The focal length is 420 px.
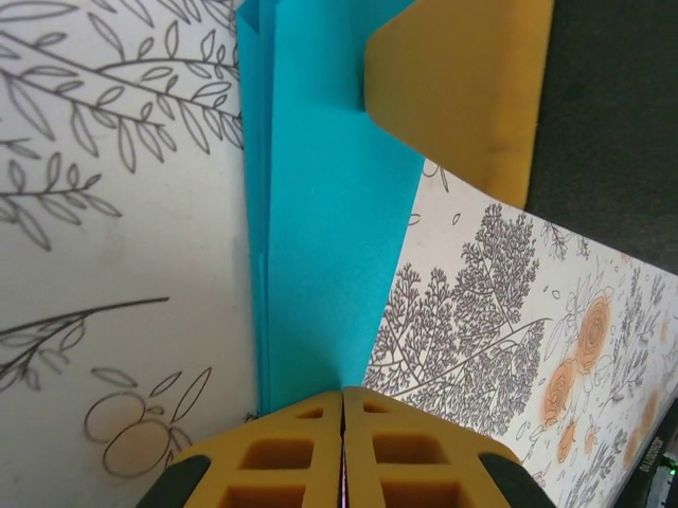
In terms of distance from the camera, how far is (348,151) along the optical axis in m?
0.081

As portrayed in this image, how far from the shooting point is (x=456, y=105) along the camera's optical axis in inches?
2.47

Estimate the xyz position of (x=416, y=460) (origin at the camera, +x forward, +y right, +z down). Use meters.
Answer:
(0.072, 0.014, 0.036)

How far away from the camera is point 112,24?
0.057 meters

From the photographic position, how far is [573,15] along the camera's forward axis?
0.164 ft

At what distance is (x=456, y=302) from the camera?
0.122 metres

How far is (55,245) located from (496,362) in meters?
0.134

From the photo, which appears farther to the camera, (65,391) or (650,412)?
(650,412)

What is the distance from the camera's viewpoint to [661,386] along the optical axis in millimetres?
337

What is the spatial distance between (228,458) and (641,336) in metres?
0.299

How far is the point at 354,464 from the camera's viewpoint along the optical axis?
0.198 ft

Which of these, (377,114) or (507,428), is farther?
(507,428)

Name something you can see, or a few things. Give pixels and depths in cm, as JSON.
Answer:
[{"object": "paper", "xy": [323, 264], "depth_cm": 8.2}]

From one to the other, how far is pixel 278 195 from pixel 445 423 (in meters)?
0.050

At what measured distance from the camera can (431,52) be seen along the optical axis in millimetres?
65

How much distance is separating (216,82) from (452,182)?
68 mm

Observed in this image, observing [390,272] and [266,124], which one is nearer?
[266,124]

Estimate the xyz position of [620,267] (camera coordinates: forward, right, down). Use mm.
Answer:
(217, 150, 7)
